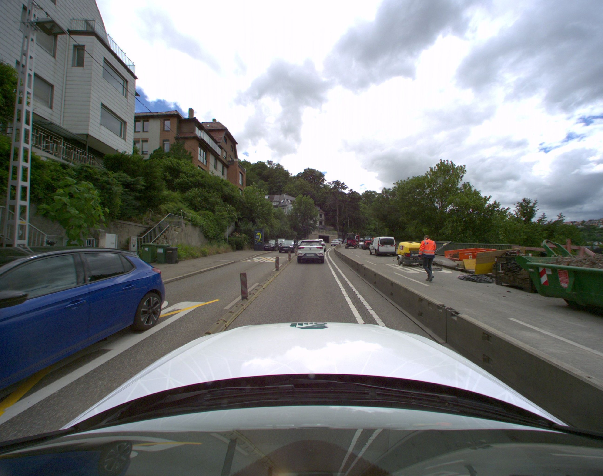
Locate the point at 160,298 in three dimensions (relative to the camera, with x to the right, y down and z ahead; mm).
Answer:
(-2682, 1132, 4164)

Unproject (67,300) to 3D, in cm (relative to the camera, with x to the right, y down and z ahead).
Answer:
(-275, 73, 261)

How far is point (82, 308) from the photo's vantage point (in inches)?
108

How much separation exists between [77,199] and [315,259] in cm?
1224

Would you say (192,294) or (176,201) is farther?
(176,201)

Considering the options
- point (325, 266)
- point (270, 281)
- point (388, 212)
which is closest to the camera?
point (270, 281)

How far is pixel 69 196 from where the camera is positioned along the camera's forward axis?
8590mm

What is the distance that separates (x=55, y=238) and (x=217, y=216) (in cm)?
1621

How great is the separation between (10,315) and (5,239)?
25.4 feet

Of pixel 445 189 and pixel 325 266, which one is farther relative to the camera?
pixel 445 189

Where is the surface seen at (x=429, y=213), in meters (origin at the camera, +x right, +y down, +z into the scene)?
(12.27, -2.26, 22.42)

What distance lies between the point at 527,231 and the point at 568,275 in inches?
982

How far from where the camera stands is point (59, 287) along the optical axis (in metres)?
2.55

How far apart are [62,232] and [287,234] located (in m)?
34.0

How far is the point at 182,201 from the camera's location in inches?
911

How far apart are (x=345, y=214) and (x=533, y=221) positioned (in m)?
59.3

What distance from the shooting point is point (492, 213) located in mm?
19159

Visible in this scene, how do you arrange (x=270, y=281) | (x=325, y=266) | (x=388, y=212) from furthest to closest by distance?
(x=388, y=212) → (x=325, y=266) → (x=270, y=281)

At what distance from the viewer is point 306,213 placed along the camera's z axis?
56.9 meters

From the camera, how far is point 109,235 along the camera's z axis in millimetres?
10758

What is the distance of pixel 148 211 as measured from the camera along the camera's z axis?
1647 cm

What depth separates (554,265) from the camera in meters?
4.98

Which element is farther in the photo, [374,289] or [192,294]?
[374,289]
